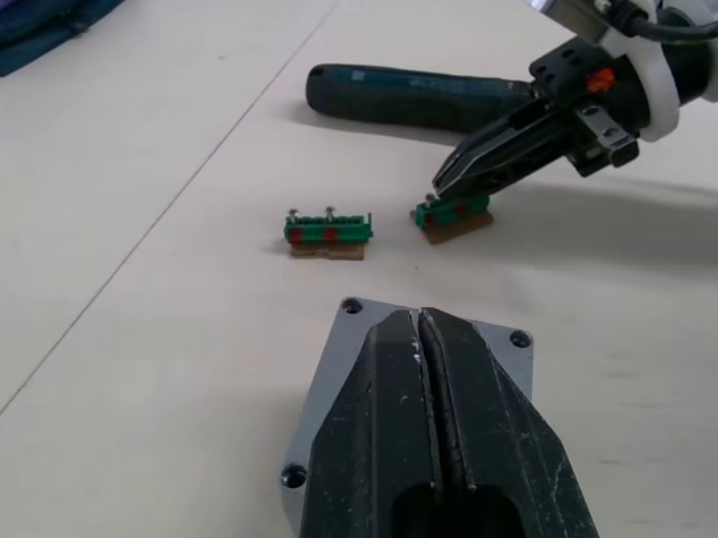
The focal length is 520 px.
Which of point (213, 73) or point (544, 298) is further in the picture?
point (213, 73)

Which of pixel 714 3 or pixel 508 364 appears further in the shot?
pixel 714 3

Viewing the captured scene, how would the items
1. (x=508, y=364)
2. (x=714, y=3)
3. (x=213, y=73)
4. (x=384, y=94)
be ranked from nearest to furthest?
(x=508, y=364)
(x=714, y=3)
(x=384, y=94)
(x=213, y=73)

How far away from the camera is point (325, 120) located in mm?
392

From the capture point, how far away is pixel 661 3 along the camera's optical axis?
0.262 metres

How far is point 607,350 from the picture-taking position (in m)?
0.247

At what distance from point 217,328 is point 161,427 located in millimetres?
55

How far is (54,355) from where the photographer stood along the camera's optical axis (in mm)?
246

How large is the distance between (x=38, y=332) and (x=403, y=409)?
0.252 metres

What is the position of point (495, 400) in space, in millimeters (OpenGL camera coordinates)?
(17, -17, -65)

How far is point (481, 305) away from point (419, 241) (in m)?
0.054

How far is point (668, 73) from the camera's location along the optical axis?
244 mm

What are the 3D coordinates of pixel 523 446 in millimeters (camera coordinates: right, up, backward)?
(19, -21, -61)

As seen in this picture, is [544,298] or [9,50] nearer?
[544,298]

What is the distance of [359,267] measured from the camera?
285 millimetres

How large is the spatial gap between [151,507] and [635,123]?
279mm

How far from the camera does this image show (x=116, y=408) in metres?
0.226

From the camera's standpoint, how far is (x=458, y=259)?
0.288 m

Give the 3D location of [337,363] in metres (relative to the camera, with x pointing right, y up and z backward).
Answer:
(-0.007, -0.031, -0.173)

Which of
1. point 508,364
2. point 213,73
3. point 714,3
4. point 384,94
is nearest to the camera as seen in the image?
point 508,364

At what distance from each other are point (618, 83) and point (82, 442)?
0.292 m

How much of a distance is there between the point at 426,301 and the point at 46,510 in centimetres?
18.6

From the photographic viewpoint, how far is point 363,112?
0.378m
